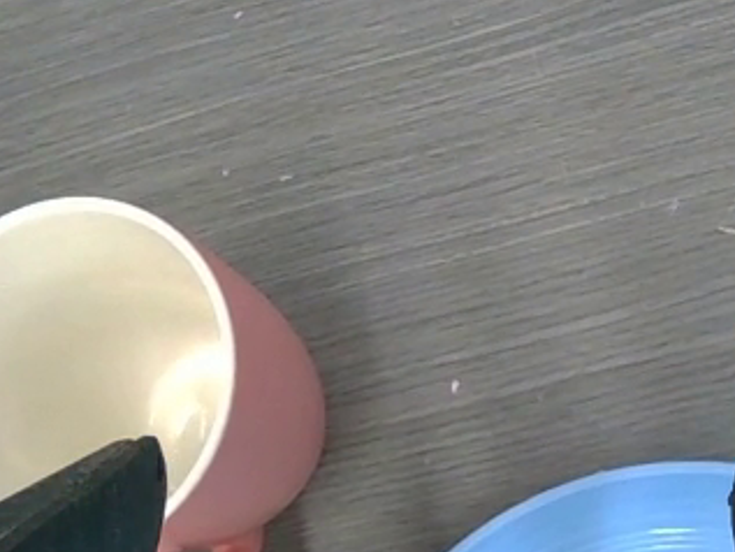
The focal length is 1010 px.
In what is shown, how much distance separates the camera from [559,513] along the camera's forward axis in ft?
0.86

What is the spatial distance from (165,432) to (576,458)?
12.9 cm

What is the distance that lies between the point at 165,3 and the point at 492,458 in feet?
0.65

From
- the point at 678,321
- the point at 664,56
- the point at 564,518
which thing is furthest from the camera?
the point at 664,56

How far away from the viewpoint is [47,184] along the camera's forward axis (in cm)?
36.3

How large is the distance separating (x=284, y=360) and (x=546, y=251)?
9.8cm

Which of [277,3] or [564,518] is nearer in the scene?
[564,518]

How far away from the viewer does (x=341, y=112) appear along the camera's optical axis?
1.116 feet

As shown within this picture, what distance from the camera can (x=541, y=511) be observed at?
261mm

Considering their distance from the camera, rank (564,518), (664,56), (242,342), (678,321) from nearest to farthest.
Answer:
1. (242,342)
2. (564,518)
3. (678,321)
4. (664,56)

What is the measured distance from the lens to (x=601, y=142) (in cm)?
31.3

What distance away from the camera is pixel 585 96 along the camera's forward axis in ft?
1.04

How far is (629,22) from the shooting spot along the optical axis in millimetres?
321

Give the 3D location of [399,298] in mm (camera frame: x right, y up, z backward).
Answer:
(11, -7, -317)

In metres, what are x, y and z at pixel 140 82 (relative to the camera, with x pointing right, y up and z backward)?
(-0.078, 0.066, -0.364)

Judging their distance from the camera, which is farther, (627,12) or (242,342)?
(627,12)

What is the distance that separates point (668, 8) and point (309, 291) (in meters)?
0.15

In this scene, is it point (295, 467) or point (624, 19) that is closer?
point (295, 467)

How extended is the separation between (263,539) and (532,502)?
88 millimetres

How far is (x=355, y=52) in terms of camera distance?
1.131ft

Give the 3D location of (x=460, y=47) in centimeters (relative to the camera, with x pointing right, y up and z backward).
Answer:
(3.1, 7.4, -33.5)

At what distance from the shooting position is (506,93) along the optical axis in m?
0.33

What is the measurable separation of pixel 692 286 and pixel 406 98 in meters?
0.11
